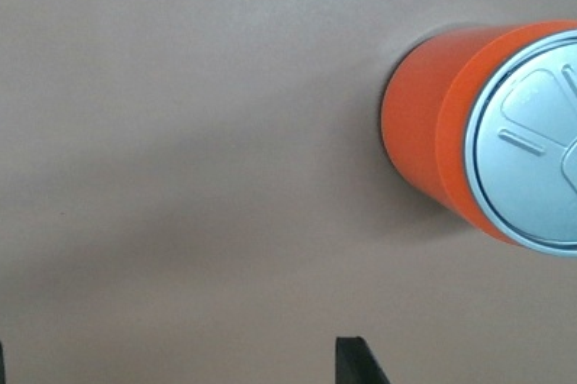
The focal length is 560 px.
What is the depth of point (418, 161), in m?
0.495
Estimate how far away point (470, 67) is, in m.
0.424
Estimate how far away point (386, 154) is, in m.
0.609
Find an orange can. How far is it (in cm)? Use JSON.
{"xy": [531, 126], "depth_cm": 39.6}
